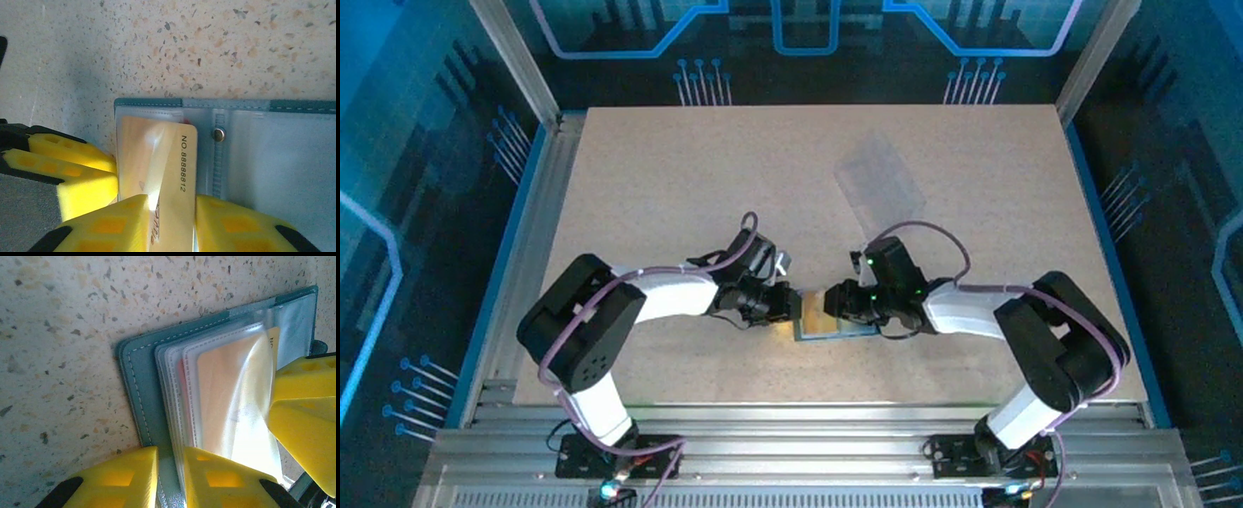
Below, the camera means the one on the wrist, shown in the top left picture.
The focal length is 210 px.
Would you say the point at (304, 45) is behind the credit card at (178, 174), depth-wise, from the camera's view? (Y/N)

N

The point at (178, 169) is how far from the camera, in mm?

About 93 mm from the camera.

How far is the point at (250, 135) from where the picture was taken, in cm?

8.3 cm from the camera.

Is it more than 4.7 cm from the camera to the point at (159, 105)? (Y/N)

Y

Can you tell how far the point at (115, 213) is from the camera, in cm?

It's roughly 7.2 cm from the lens.

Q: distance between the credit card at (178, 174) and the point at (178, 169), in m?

Straight line: 0.002 m.

